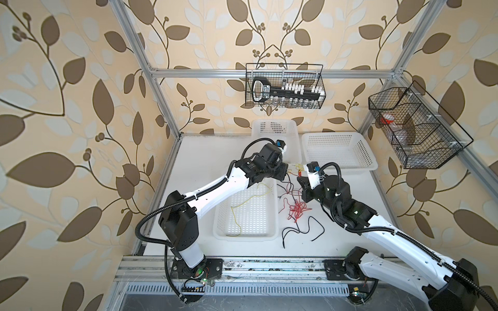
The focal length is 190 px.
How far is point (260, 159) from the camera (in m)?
0.618
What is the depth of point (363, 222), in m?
0.521
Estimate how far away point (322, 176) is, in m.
0.633
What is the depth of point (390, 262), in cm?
57.0
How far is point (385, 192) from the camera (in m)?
1.019
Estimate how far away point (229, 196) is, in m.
0.534
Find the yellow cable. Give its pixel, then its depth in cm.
(265, 194), 94.9 cm
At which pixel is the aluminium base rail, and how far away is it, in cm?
(295, 270), 76.3 cm
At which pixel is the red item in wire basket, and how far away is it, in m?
(388, 121), 0.825 m
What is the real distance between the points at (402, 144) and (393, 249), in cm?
44.8
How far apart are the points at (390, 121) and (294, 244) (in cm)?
67.2
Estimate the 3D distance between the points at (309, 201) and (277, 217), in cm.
17.0
